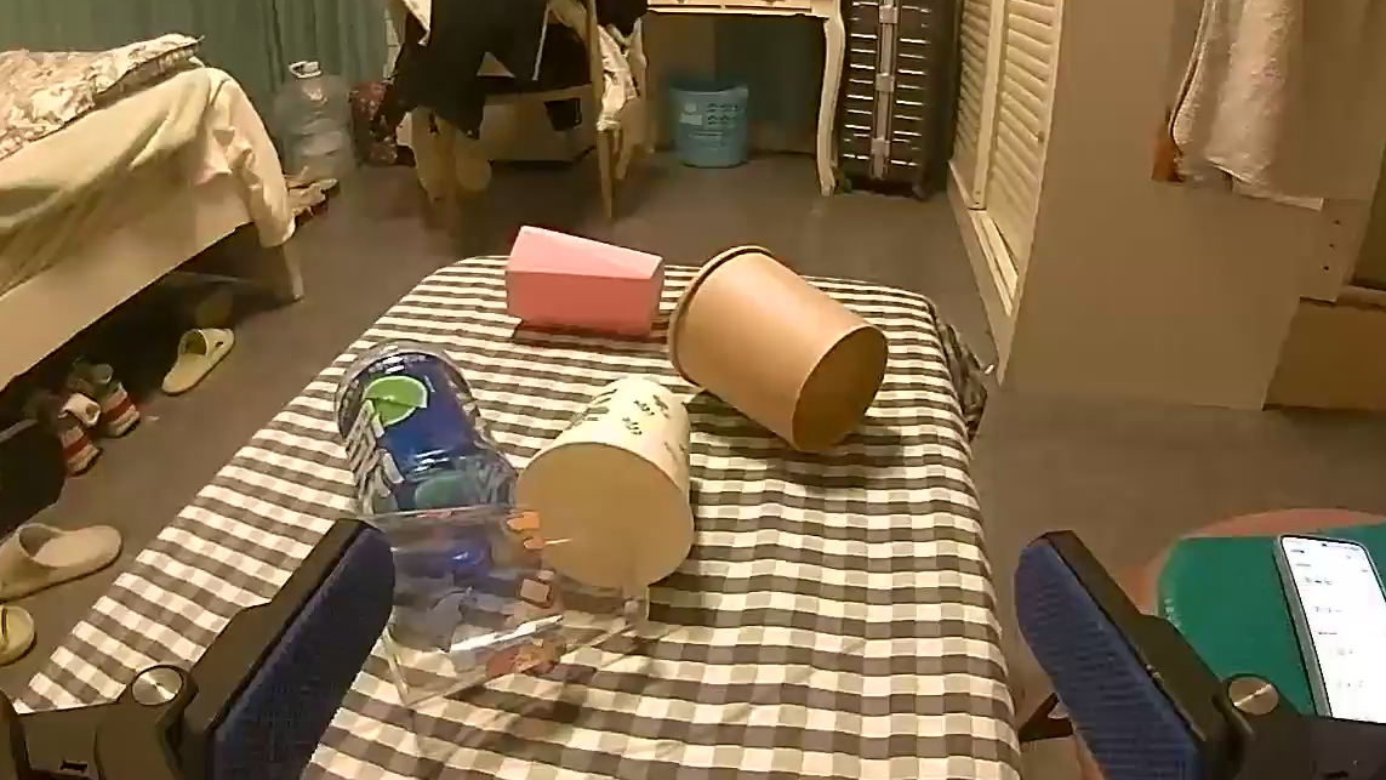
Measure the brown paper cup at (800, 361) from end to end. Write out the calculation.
Physical span ~ 11.3 cm
Endpoints: (685, 289), (869, 404)
Span in pixels = sqrt((869 - 685)**2 + (404 - 289)**2) = 217 px
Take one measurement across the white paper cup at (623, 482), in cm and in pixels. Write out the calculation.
Physical span ~ 6.7 cm
Endpoints: (517, 489), (689, 479)
Span in pixels = sqrt((689 - 517)**2 + (489 - 479)**2) = 172 px
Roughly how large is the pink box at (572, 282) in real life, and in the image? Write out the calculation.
Physical span ~ 9.9 cm
Endpoints: (507, 271), (658, 298)
Span in pixels = sqrt((658 - 507)**2 + (298 - 271)**2) = 153 px
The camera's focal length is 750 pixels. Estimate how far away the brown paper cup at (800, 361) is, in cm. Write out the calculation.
Distance = focal length * physical span / span in pixels = 750 * 11.3 / 217 = 39.1 cm
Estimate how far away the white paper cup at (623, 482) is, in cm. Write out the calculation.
Distance = focal length * physical span / span in pixels = 750 * 6.7 / 172 = 29.2 cm
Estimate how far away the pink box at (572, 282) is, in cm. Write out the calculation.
Distance = focal length * physical span / span in pixels = 750 * 9.9 / 153 = 48.5 cm
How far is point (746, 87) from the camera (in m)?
2.478
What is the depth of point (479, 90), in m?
1.704
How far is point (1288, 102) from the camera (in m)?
0.910
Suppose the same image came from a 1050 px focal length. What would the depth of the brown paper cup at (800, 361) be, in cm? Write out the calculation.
Distance = focal length * physical span / span in pixels = 1050 * 11.3 / 217 = 54.7 cm
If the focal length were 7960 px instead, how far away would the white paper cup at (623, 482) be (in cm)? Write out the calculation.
Distance = focal length * physical span / span in pixels = 7960 * 6.7 / 172 = 310.1 cm
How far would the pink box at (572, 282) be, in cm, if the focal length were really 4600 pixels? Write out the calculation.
Distance = focal length * physical span / span in pixels = 4600 * 9.9 / 153 = 297.6 cm
